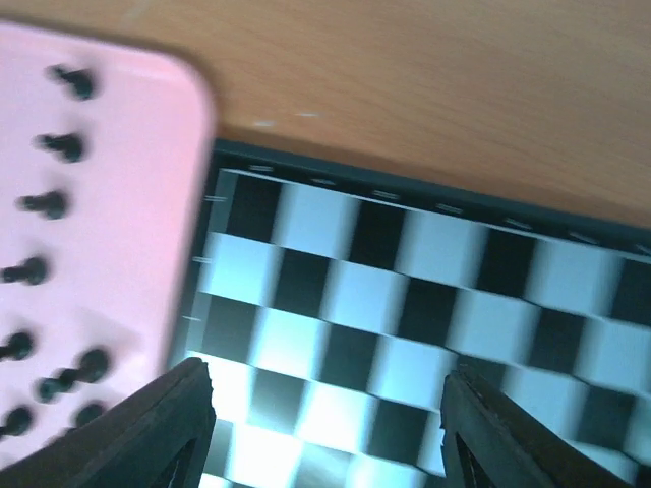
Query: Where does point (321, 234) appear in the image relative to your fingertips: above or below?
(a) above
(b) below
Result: (a)
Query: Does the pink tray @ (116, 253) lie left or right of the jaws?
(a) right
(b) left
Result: (b)
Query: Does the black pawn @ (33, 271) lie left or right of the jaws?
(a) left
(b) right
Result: (a)
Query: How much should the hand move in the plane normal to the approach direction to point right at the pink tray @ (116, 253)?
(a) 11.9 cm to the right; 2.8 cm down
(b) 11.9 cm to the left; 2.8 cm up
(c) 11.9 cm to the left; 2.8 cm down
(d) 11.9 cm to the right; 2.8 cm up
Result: (c)
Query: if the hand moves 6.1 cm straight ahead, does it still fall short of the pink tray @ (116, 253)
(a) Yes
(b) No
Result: (a)
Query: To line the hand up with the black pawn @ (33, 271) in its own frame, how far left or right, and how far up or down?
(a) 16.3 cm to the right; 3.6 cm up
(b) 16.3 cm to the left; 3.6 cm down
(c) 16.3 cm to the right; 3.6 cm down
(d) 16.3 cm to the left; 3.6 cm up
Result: (b)
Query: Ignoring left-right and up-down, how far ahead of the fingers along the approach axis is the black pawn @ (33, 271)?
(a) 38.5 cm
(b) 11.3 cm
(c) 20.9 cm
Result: (b)
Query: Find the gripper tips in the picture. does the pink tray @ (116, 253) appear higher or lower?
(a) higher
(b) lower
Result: (a)
